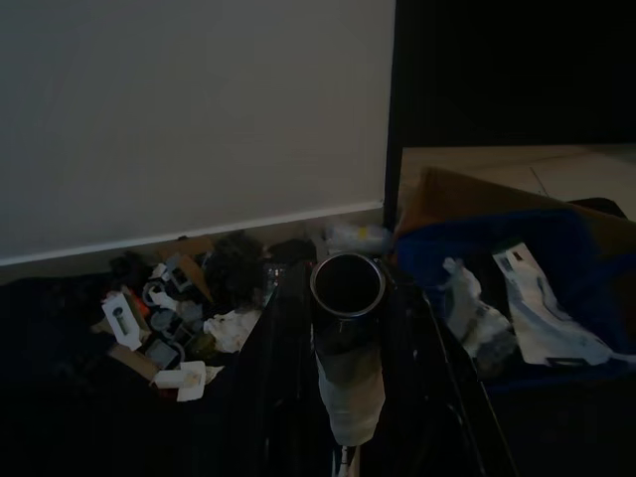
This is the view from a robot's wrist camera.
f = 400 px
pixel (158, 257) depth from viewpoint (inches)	24.4
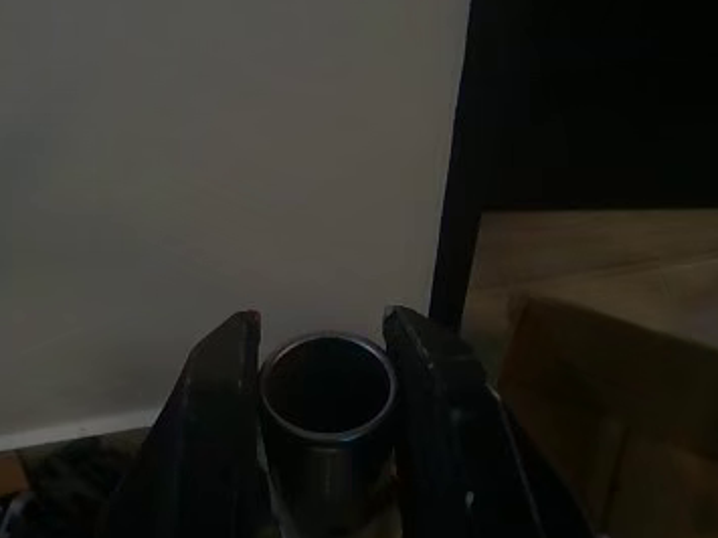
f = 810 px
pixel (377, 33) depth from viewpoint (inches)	13.7
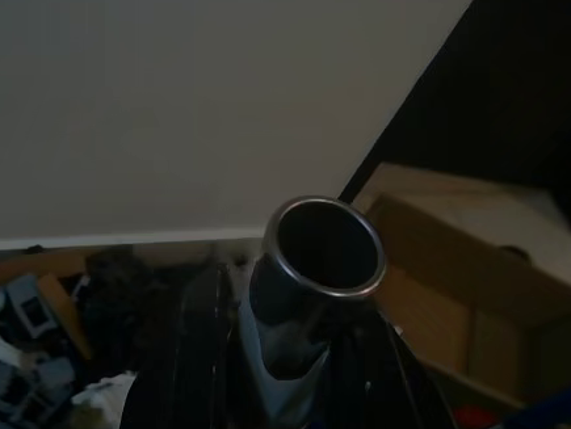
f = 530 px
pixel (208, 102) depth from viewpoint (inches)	16.2
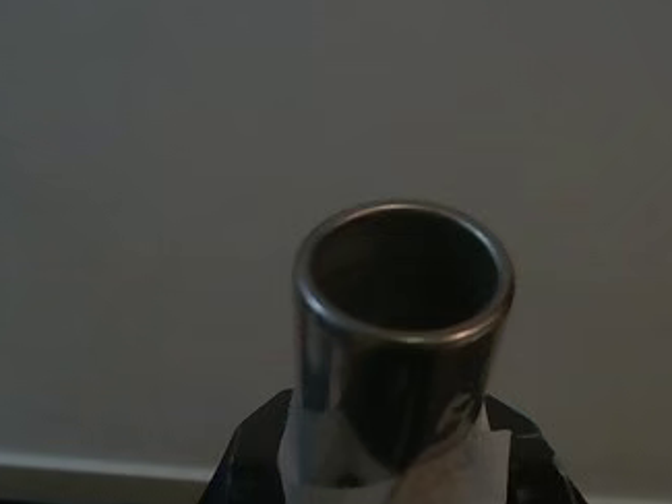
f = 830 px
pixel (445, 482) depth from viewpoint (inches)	2.6
